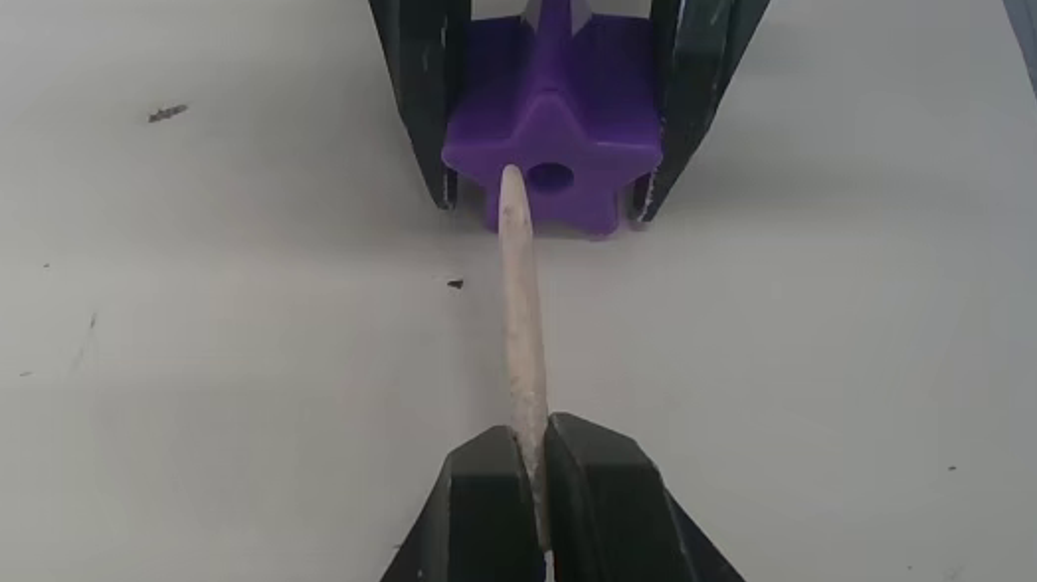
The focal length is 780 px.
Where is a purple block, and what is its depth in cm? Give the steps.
Pixel: (549, 101)
Opposite edges: (466, 84), (661, 122)
Size in pixels = √((661 − 466)² + (122 − 84)²) = 199 px
Real size ≈ 2.9 cm
Depth = focal length × real size / size in pixels = 780 × 2.9 / 199 = 11.4 cm
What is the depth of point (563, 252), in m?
0.129
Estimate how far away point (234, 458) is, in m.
0.115
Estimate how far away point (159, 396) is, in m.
0.120
